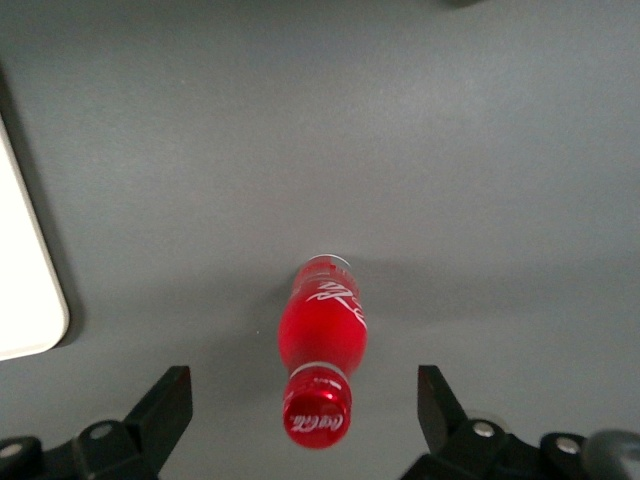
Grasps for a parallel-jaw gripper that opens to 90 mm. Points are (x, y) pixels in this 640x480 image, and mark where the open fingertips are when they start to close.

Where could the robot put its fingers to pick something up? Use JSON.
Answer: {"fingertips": [[266, 360], [372, 364]]}

